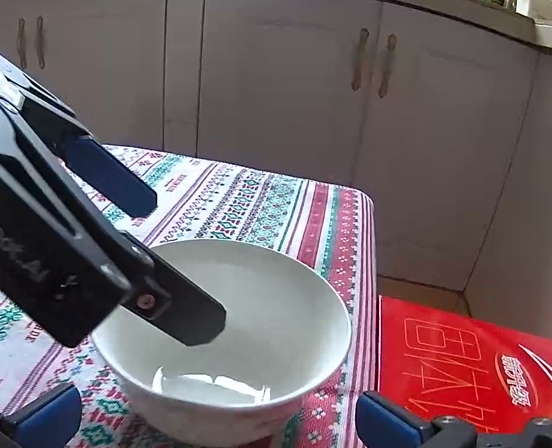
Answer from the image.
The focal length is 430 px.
The spot at pixel (214, 440) — depth in metres? Reply in plain English.
Answer: I'd estimate 0.16 m.
What is the distance between the camera and the spot at pixel (83, 231) in metres? Reply in plain English.
Answer: It's roughly 0.08 m from the lens.
Work out whether the spot at pixel (280, 165) or the spot at pixel (508, 282) is the more distant one. Reply in plain English.
Answer: The spot at pixel (280, 165) is more distant.
Now find how far the spot at pixel (295, 84) is from the spot at pixel (366, 178). I need it in metres. Reply in plain English.
Answer: approx 0.28 m
How far does the camera sit from the spot at pixel (295, 84) in metres? Reply in plain English.
Answer: Close to 0.95 m.
Give the 3D distance separating the spot at pixel (508, 282) and the spot at pixel (83, 231). I need it in metres. Reply in plain English.
Answer: 0.99 m
